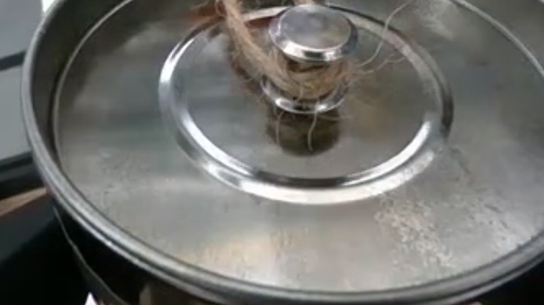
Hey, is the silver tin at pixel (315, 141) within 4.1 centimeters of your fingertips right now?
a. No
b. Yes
b
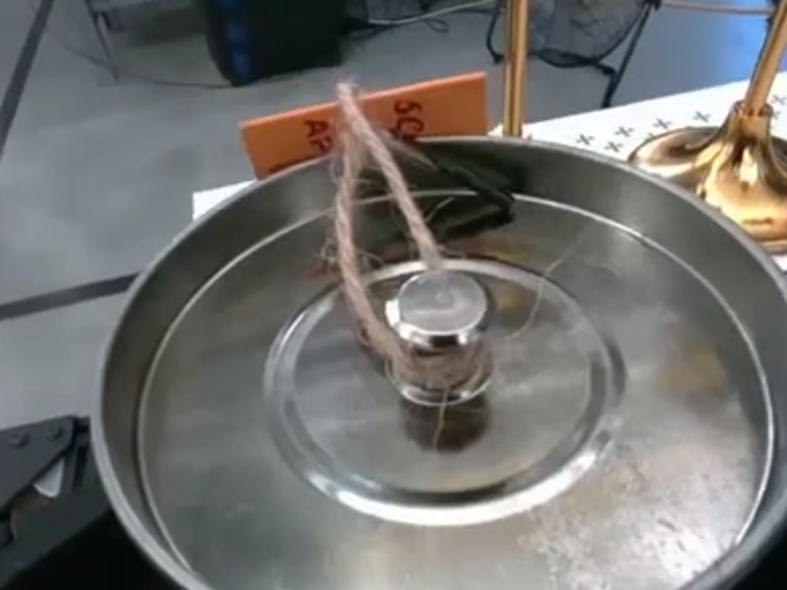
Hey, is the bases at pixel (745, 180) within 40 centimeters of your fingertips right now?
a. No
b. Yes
b
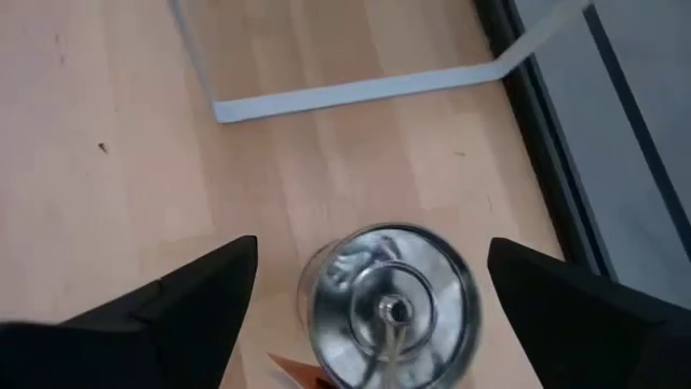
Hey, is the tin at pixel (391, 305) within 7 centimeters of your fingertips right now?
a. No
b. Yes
b
